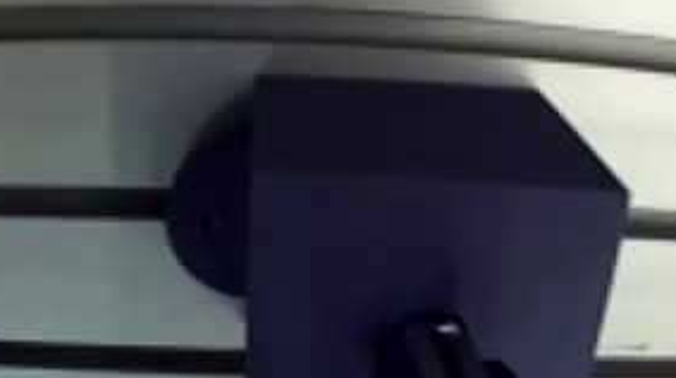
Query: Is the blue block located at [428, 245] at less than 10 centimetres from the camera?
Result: No
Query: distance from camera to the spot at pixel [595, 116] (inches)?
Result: It's 9.6 inches away.
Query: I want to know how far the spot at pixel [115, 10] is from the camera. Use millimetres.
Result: Estimated at 232 millimetres.
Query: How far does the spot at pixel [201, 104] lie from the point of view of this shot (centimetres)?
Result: The spot at pixel [201, 104] sits about 23.5 centimetres away.
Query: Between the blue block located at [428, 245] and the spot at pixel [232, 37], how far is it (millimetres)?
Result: Roughly 87 millimetres.
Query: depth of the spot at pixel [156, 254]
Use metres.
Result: It's 0.250 metres away.
